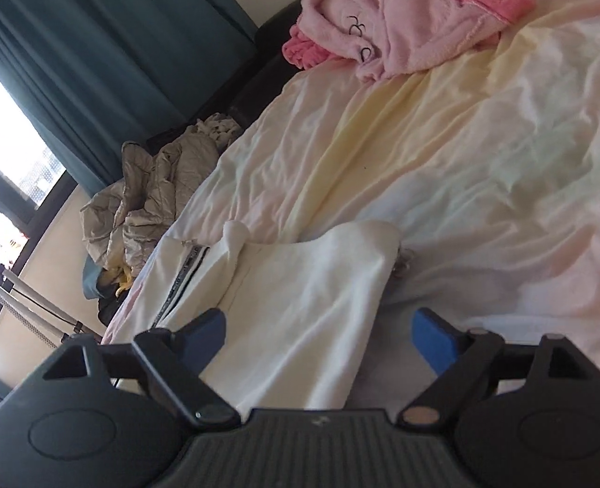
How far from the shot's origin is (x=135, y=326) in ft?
1.563

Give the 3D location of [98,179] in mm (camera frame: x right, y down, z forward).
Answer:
(-877, -268, 1320)

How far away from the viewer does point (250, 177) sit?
1.717ft

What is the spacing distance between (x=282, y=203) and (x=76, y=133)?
53.16 inches

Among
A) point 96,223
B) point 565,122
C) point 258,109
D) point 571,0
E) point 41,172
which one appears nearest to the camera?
point 565,122

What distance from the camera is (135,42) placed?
1339mm

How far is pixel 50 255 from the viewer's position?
1.366 meters

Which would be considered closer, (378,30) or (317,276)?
(317,276)

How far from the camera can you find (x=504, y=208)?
0.214 metres

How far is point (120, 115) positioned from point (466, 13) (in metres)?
1.514

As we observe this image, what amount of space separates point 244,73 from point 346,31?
126.2 cm

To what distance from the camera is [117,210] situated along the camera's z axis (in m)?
1.126

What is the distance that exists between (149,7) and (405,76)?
157.8 centimetres

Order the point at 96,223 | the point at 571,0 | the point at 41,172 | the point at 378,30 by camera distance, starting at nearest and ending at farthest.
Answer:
the point at 571,0
the point at 378,30
the point at 96,223
the point at 41,172

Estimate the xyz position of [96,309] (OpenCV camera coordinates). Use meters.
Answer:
(-0.999, 0.323, 1.480)

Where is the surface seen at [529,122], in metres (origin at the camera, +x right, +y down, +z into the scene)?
(0.192, -0.101, 0.234)

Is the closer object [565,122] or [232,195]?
[565,122]

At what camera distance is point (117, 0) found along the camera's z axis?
48.18 inches

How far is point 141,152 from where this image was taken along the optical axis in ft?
3.769

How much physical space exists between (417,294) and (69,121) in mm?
1611

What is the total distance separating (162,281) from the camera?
0.499 meters

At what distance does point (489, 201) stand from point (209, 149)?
3.573ft

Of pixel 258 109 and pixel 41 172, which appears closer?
pixel 258 109
